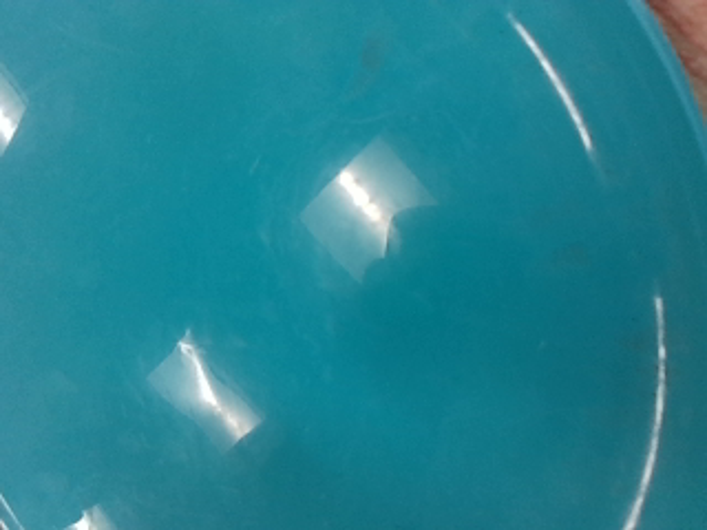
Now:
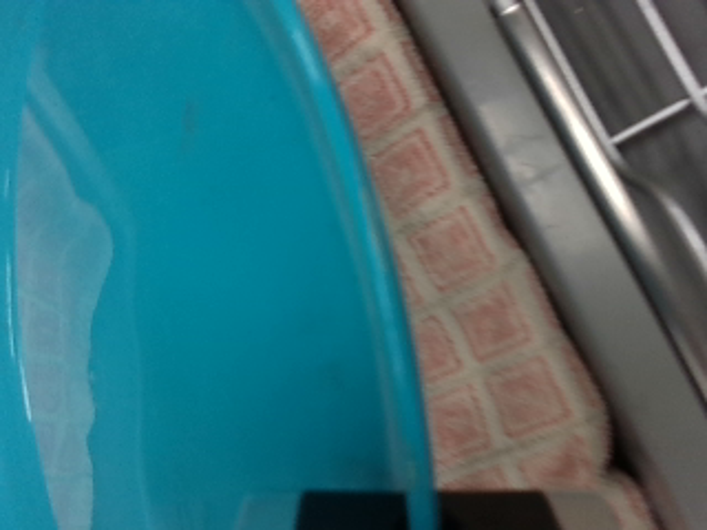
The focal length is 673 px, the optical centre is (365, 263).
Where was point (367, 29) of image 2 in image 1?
out of view
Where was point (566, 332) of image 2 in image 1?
out of view
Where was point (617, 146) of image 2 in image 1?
out of view
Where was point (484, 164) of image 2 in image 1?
out of view
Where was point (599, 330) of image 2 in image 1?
out of view
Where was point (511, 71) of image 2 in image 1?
out of view
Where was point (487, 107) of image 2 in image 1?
out of view
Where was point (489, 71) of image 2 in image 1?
out of view
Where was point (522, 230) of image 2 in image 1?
out of view
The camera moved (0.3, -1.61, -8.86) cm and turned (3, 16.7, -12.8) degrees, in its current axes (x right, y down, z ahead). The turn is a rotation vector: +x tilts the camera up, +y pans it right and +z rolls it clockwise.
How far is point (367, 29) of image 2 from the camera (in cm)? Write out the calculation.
Same point in image 1: out of view, so can't triangulate
Depth ≈ 17.2 cm
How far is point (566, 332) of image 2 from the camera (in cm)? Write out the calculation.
Same point in image 1: out of view, so can't triangulate
Depth ≈ 17.3 cm
